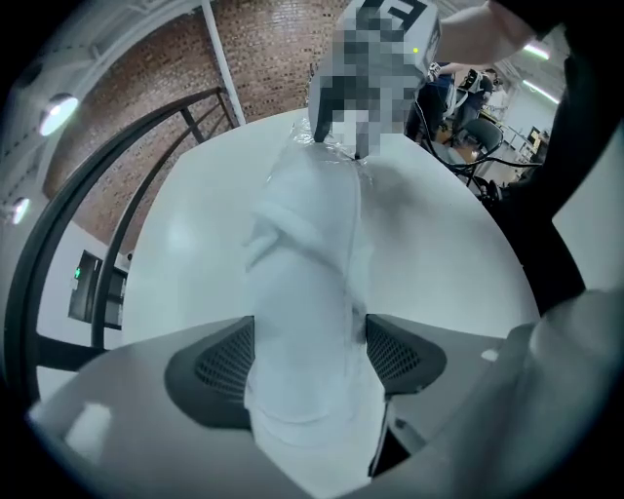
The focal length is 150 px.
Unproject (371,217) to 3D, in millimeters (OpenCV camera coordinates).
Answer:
(71, -33, 165)

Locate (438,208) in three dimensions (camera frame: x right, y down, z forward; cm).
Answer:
(17.2, -5.1, 16.1)

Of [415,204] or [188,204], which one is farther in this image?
[188,204]

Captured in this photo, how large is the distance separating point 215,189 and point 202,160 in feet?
0.59

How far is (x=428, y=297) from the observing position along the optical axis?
0.361ft

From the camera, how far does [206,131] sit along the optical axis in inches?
67.34

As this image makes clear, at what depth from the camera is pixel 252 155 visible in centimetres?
25.6

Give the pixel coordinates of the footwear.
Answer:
(302,284)

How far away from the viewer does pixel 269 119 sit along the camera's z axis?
1.192 feet

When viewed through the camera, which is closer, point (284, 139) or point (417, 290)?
point (417, 290)

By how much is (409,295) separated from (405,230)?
0.07 meters

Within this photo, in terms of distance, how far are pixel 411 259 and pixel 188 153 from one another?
618mm

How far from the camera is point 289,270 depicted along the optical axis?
120 millimetres

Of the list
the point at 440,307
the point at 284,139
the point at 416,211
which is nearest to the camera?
the point at 440,307

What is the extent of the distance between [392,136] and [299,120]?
0.788 feet

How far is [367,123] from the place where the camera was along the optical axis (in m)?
0.14

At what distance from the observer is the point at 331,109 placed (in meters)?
0.15

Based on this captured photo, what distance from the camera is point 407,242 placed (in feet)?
0.47
